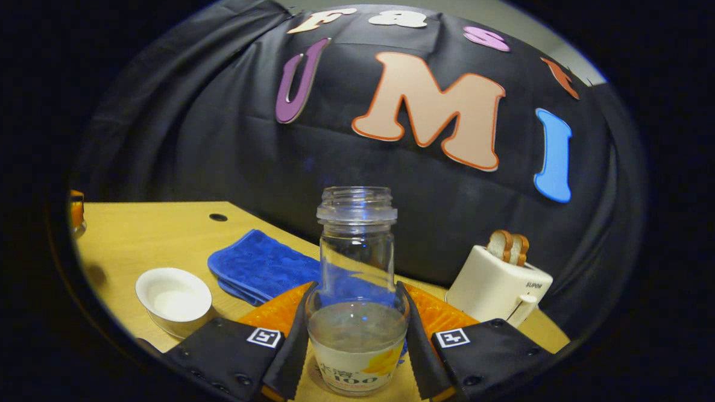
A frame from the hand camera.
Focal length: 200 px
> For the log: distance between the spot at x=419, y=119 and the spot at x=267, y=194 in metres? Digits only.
0.504
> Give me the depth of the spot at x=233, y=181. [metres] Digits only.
0.613
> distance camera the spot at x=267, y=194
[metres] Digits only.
0.566
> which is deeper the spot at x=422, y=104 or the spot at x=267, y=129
spot at x=267, y=129
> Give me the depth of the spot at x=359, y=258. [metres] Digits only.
0.086
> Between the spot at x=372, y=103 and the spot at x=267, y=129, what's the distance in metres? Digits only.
0.350
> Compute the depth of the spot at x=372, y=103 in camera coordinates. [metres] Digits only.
0.427
